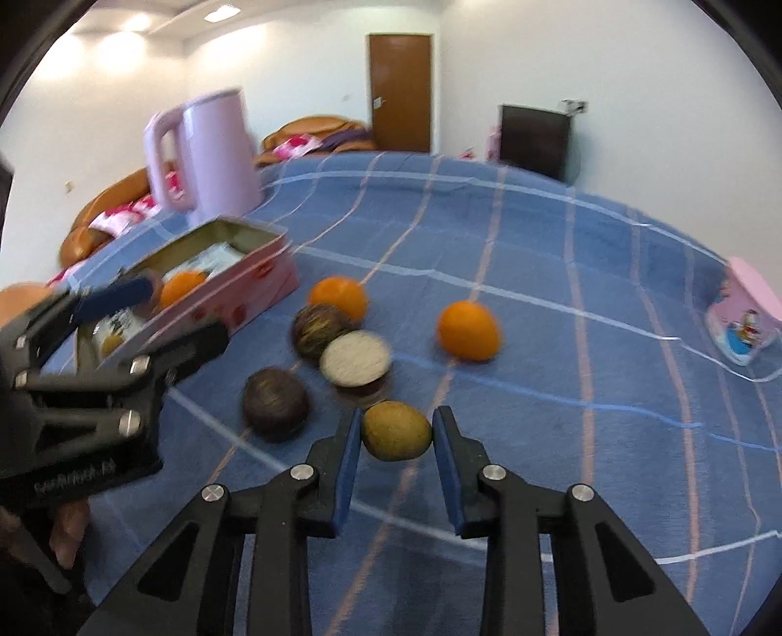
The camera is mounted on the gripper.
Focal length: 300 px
- Could you estimate how far the dark round fruit seen at (275, 402) is from the camera in inches? No need to be exact. Use a full sentence.
- The dark round fruit seen at (275, 402) sits about 5 inches away.
- Check whether the small orange seen at (468, 329) measures more than 0.8 inches from side to side. Return a boolean.
- True
- Which sits further from the lens, the yellow-green fruit seen at (395, 431) or the small orange seen at (468, 329)? Tell me briefly.
- The small orange, by depth.
